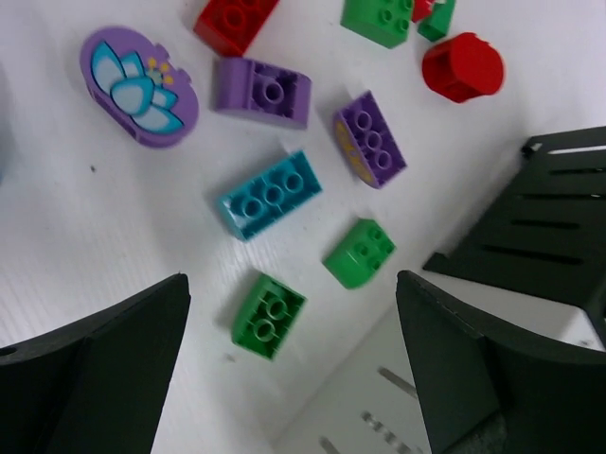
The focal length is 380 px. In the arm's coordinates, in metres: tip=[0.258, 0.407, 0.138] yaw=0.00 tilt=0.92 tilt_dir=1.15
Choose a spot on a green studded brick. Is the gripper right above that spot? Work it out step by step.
Green studded brick: pixel (382, 21)
Spot straight below the gripper: (219, 251)
Error right in the image ~ 0.110 m
Error up in the image ~ 0.159 m
Image right, in the arm's axes = (cos(yaw), sin(yaw)) = (cos(0.00), sin(0.00)) = (1.000, 0.000)
Image up, in the arm's axes = (-sin(yaw), cos(yaw)) = (0.000, 1.000)
Move = error right * image right + error up * image up = 0.110 * (1.000, 0.000) + 0.159 * (0.000, 1.000) = (0.110, 0.159) m
Goal = tip + move = (0.258, 0.407) + (0.110, 0.159) = (0.368, 0.566) m
Distance to move = sqrt(0.110**2 + 0.159**2) = 0.193 m
Lined up (within 0.02 m)? 0.193 >= 0.02, so no
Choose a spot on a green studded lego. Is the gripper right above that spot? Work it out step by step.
Green studded lego: pixel (365, 250)
Spot straight below the gripper: (219, 251)
Error right in the image ~ 0.101 m
Error up in the image ~ -0.003 m
Image right, in the arm's axes = (cos(yaw), sin(yaw)) = (cos(0.00), sin(0.00)) = (1.000, 0.000)
Image up, in the arm's axes = (-sin(yaw), cos(yaw)) = (0.000, 1.000)
Move = error right * image right + error up * image up = 0.101 * (1.000, 0.000) + (-0.003) * (0.000, 1.000) = (0.101, -0.003) m
Goal = tip + move = (0.258, 0.407) + (0.101, -0.003) = (0.359, 0.404) m
Distance to move = sqrt(0.101**2 + (-0.003)**2) = 0.101 m
Lined up (within 0.02 m)? 0.101 >= 0.02, so no
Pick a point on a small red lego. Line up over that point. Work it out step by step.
Small red lego: pixel (464, 70)
Spot straight below the gripper: (219, 251)
Error right in the image ~ 0.182 m
Error up in the image ~ 0.133 m
Image right, in the arm's axes = (cos(yaw), sin(yaw)) = (cos(0.00), sin(0.00)) = (1.000, 0.000)
Image up, in the arm's axes = (-sin(yaw), cos(yaw)) = (0.000, 1.000)
Move = error right * image right + error up * image up = 0.182 * (1.000, 0.000) + 0.133 * (0.000, 1.000) = (0.182, 0.133) m
Goal = tip + move = (0.258, 0.407) + (0.182, 0.133) = (0.440, 0.540) m
Distance to move = sqrt(0.182**2 + 0.133**2) = 0.225 m
Lined up to begin with (within 0.02 m)? 0.225 >= 0.02, so no
